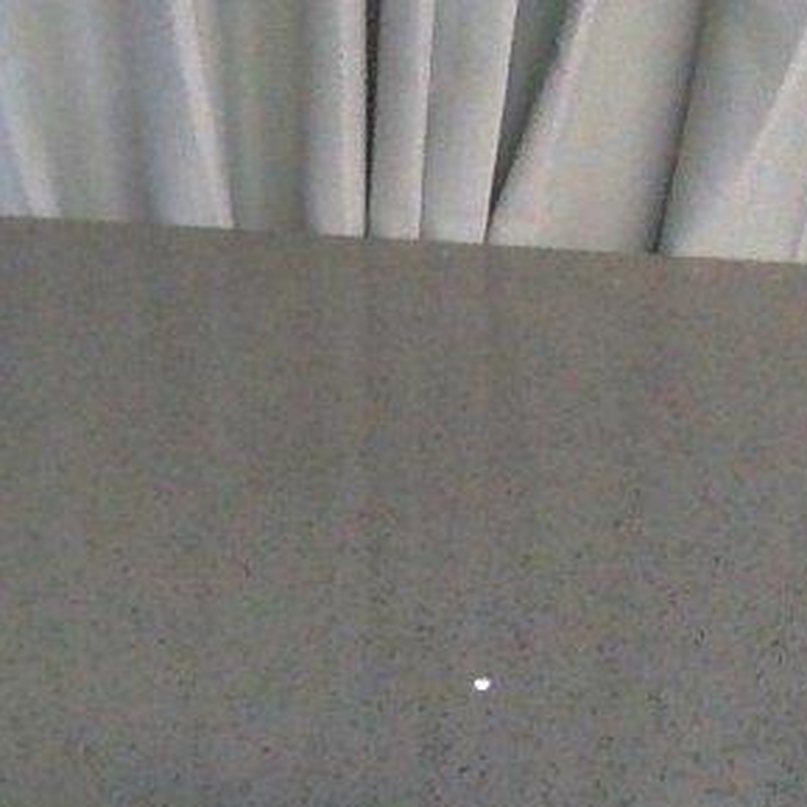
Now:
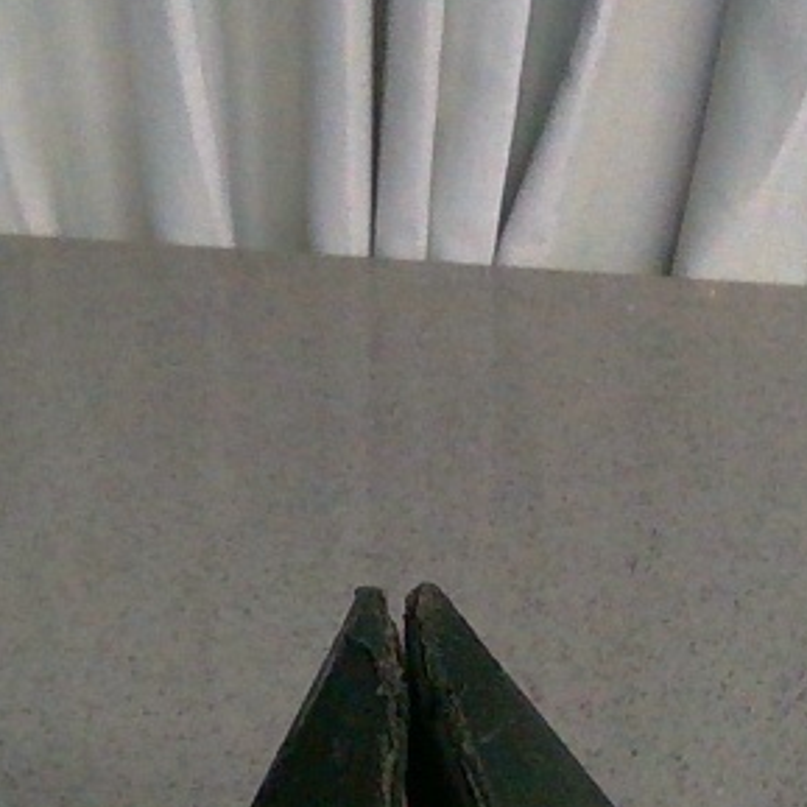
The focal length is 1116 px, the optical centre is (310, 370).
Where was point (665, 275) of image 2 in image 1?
[652, 252]
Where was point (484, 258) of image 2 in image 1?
[475, 237]
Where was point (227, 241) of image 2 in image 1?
[225, 222]
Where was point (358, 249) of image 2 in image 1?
[353, 229]
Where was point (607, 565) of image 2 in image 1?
[591, 523]
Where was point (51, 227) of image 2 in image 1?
[54, 209]
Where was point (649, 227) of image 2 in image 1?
[636, 207]
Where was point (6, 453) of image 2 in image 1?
[11, 421]
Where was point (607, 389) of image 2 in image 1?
[594, 360]
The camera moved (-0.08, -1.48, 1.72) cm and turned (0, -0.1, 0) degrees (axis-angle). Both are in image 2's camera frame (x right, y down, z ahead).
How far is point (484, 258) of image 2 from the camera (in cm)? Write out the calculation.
Match in image 1: (475, 237)
Lens distortion: small
Without the rotation = (475, 237) rotated by (0, 0.1, 0) degrees = (477, 237)
Disparity in y = 237 - 258 = -21 px
Pixels from centre = 237 - 370 = -133 px
Depth = (focal length * move down - pixels from centre * move ahead) / disparity = (1116 * (-1.48) - (-133) * 1.72) / (-21) = (-1651.68 - (-228.76)) / (-21) = -1422.92 / (-21) = 67.8 cm
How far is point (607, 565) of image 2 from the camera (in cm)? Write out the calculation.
Match in image 1: (591, 523)
Lens distortion: small
Without the rotation = (591, 523) rotated by (0, 0.1, 0) degrees = (593, 523)
Disparity in y = 523 - 565 = -42 px
Pixels from centre = 523 - 370 = 153 px
Depth = (focal length * move down - pixels from centre * move ahead) / disparity = (1116 * (-1.48) - 153 * 1.72) / (-42) = (-1651.68 - 263.16) / (-42) = -1914.84 / (-42) = 45.6 cm
